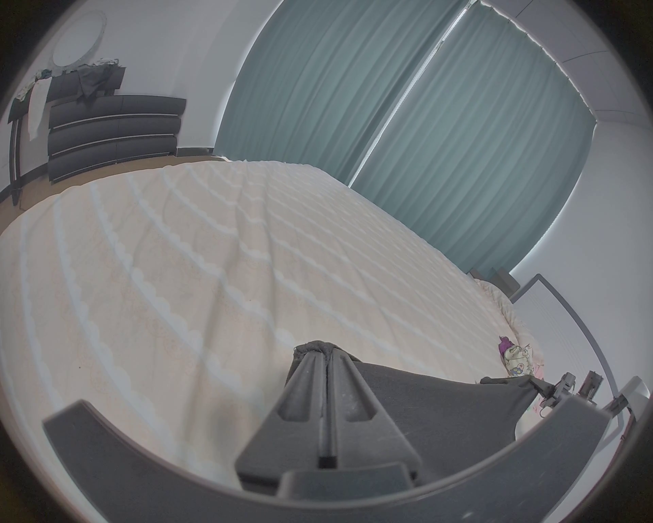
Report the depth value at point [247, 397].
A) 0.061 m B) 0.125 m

B

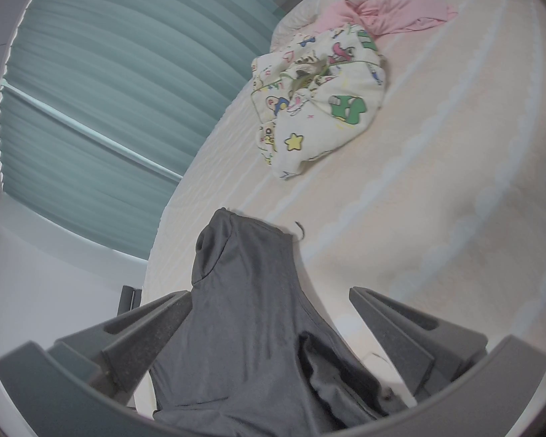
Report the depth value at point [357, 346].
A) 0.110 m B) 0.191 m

A

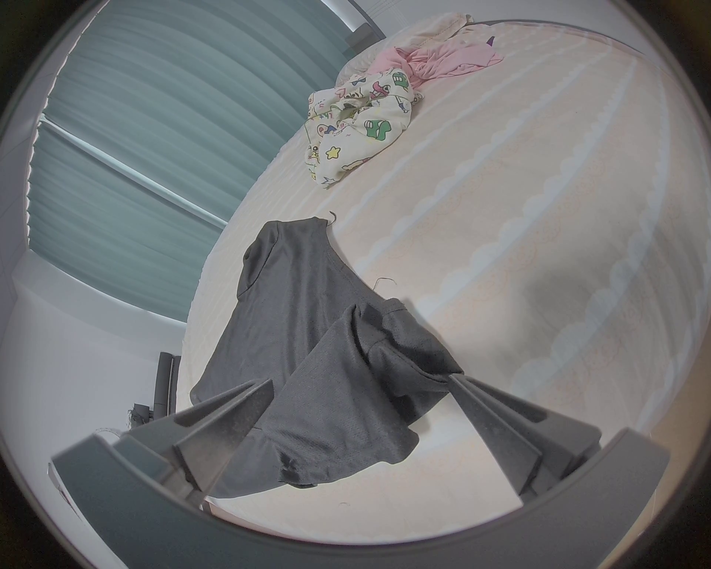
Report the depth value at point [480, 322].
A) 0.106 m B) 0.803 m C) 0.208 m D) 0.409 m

A

